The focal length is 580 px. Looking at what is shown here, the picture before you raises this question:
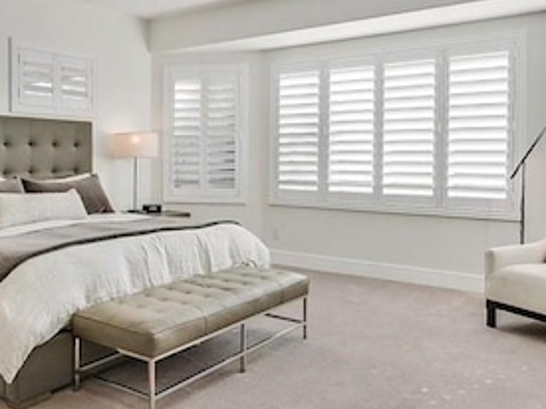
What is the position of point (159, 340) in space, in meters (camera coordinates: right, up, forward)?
(-0.51, -0.59, 2.58)

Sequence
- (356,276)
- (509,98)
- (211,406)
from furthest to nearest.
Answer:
(356,276), (509,98), (211,406)

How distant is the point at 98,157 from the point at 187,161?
3.30 ft

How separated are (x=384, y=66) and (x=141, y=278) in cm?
336

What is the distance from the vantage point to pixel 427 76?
5283 mm

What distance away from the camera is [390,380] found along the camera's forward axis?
10.4 feet

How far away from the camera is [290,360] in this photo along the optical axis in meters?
3.43

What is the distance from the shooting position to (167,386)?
301 cm

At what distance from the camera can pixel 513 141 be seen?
4.92 metres

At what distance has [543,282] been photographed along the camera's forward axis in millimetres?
3818

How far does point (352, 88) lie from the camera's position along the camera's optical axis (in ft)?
18.8

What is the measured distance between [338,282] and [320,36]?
7.63 feet

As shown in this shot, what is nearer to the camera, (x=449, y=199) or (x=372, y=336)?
(x=372, y=336)

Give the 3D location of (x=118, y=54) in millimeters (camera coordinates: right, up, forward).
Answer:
(-1618, 1564, 5860)

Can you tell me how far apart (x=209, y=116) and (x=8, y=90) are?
2145 millimetres

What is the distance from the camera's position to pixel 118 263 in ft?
10.2

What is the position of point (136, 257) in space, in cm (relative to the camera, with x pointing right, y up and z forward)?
(-78, -29, 326)

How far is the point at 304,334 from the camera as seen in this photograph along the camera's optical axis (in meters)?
3.80

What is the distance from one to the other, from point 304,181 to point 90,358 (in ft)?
11.5

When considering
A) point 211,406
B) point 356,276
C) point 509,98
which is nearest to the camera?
point 211,406

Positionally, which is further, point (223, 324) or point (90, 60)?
point (90, 60)

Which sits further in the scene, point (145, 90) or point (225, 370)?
point (145, 90)

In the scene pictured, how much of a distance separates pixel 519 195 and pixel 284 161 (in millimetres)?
2311
